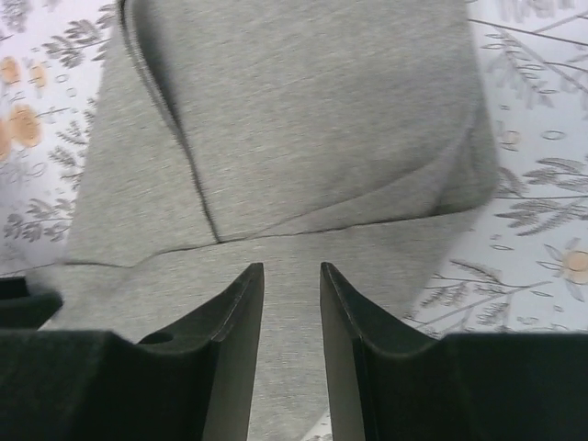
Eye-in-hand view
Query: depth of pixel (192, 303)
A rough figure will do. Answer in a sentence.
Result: Pixel (192, 303) sits 24 cm from the camera.
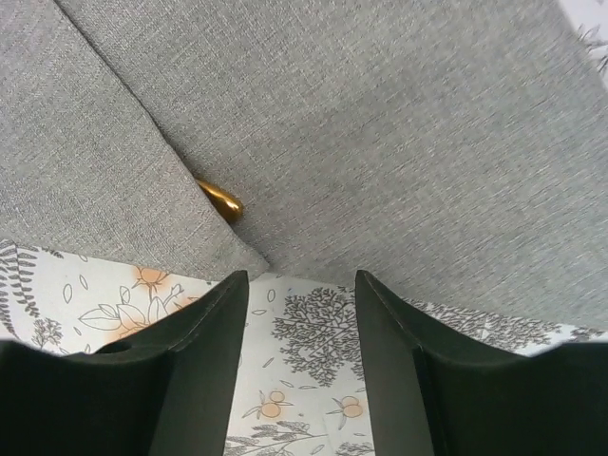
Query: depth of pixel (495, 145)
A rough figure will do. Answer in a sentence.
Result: Pixel (495, 145) sits 16 cm from the camera.
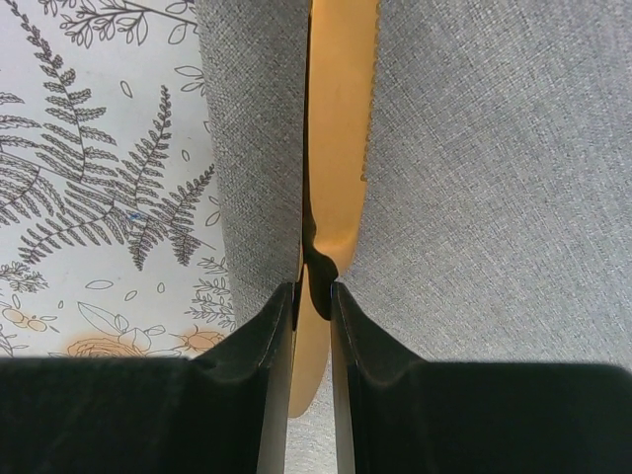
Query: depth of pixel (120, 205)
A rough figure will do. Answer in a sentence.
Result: Pixel (120, 205) sits 14 cm from the camera.
